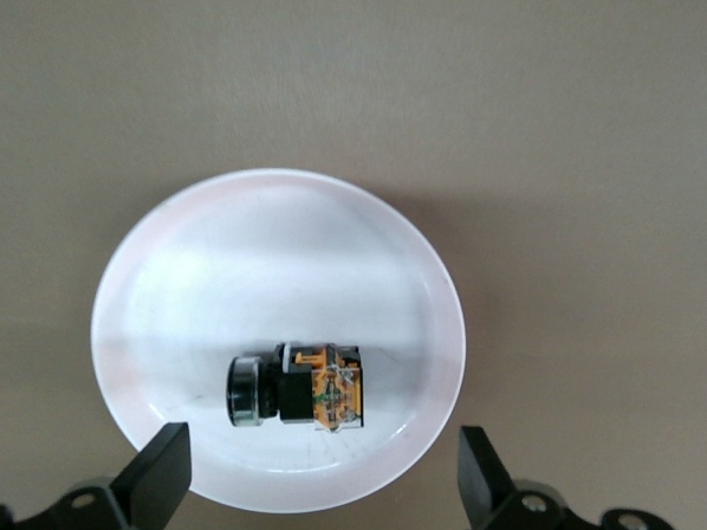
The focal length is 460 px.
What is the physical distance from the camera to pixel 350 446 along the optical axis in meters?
0.26

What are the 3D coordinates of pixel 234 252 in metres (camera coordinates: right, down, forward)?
(-0.060, -0.006, 0.232)

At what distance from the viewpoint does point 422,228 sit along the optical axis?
23.2 cm

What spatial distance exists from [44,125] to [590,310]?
0.29 meters

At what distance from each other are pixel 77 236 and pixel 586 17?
0.27 metres

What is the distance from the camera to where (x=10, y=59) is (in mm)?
209

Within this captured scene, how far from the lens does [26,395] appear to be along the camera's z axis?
0.25 meters

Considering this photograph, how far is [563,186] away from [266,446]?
211mm

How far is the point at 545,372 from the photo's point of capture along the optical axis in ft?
0.82

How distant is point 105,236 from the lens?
0.23 metres

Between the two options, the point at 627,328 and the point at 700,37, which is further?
the point at 627,328

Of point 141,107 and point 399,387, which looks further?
point 399,387

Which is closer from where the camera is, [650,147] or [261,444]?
[650,147]

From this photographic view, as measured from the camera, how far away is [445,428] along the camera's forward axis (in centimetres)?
25.7

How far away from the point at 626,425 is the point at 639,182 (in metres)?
0.14

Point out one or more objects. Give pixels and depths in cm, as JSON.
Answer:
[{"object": "switch", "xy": [297, 386], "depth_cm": 22.0}, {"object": "plate", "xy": [272, 245], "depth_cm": 23.1}]

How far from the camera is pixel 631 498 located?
0.27 m

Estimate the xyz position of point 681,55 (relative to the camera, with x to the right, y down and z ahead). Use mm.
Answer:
(155, -99, 213)
